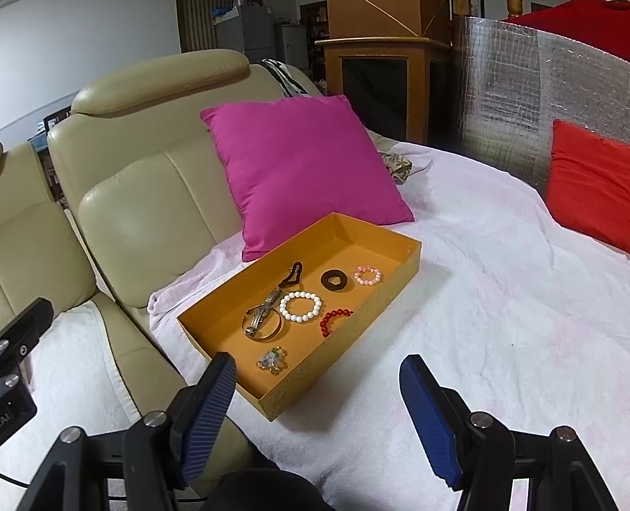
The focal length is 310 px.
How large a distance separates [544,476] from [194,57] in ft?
3.120

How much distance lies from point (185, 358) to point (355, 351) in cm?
28.0

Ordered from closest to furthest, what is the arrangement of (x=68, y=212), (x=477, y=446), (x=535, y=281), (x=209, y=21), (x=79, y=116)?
(x=477, y=446)
(x=535, y=281)
(x=79, y=116)
(x=68, y=212)
(x=209, y=21)

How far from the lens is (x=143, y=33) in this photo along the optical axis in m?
2.958

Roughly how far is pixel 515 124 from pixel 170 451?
128.4cm

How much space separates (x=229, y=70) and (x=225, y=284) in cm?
65.3

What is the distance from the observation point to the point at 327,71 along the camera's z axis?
1.079 m

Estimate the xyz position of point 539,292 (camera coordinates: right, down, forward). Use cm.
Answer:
(41.1, 6.2, 46.0)

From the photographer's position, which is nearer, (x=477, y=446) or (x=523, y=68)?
(x=477, y=446)

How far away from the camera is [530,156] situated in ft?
3.057

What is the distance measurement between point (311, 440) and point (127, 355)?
0.340 m

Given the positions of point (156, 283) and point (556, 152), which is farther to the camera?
point (556, 152)

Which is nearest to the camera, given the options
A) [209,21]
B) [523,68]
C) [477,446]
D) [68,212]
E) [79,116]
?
[477,446]

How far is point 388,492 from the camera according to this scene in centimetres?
26.3

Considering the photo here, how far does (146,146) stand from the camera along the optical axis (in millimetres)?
625

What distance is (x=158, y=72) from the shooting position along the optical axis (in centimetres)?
60.8

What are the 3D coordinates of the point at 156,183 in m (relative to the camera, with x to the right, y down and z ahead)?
(-0.332, -0.157, 0.586)

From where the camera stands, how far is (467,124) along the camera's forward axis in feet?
3.451

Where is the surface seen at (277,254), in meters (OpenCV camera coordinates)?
(-0.064, -0.002, 0.534)

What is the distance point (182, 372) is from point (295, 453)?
233mm

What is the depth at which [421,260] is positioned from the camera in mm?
561

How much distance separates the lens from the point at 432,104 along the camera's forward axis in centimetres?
97.4

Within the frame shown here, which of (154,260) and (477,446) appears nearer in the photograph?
(477,446)
